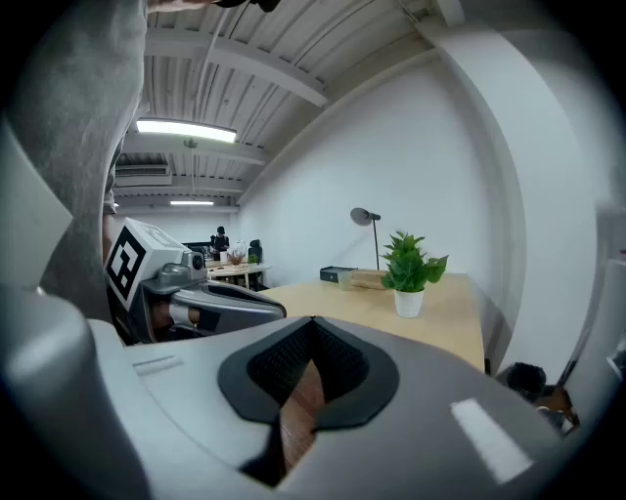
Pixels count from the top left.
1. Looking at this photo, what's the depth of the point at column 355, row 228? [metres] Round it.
1.3
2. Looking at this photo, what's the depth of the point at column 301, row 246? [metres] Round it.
1.9
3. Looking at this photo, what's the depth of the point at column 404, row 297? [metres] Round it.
0.4
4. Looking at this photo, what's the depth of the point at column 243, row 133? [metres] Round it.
1.8
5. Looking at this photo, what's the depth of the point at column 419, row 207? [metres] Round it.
0.9
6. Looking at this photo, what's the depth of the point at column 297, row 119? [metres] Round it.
1.6
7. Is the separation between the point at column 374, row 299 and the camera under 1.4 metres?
Yes
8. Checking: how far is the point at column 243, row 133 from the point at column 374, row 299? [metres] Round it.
2.8
